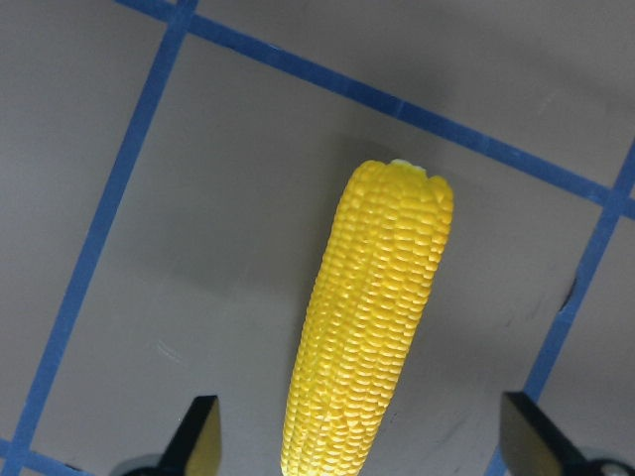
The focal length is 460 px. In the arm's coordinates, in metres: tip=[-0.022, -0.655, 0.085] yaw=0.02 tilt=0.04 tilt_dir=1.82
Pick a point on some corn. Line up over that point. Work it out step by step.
Corn: at (382, 298)
Spot straight below the gripper: (350, 368)
Gap right in the picture ≈ 0.015 m
Gap up in the picture ≈ 0.030 m
Picture right, in the arm's axes = (cos(yaw), sin(yaw)) = (cos(0.02), sin(0.02)) = (1.000, 0.020)
Picture up, in the arm's axes = (-sin(yaw), cos(yaw)) = (-0.020, 1.000)
Move = gap right × picture right + gap up × picture up = 0.015 × (1.000, 0.020) + 0.030 × (-0.020, 1.000) = (0.014, 0.030) m
Goal = tip + move = (-0.022, -0.655) + (0.014, 0.030) = (-0.008, -0.625) m
Length of the move = √(0.014² + 0.030²) = 0.033 m
Lined up before moving (within 0.02 m)? 0.033 ≥ 0.02, so no
